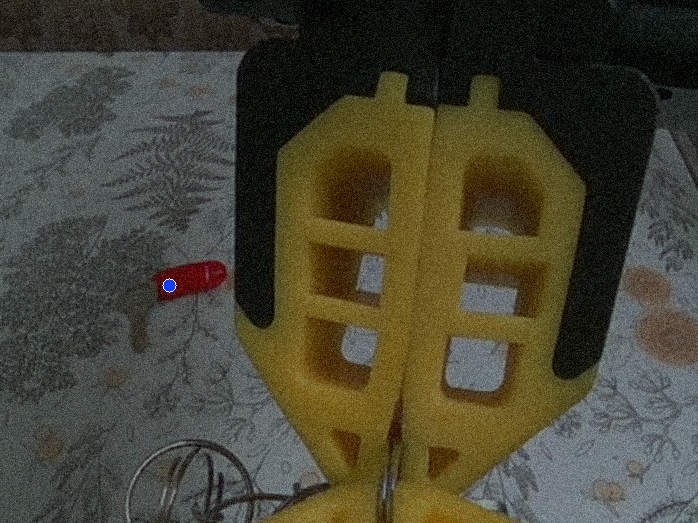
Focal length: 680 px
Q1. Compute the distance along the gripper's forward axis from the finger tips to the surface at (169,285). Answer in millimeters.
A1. 285 mm.

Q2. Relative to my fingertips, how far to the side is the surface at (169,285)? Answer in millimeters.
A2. 122 mm to the left.

